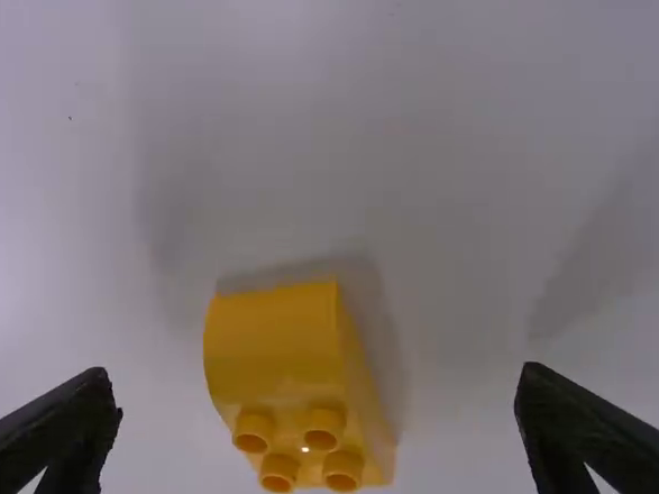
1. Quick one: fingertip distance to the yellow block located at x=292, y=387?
around 0.7 cm
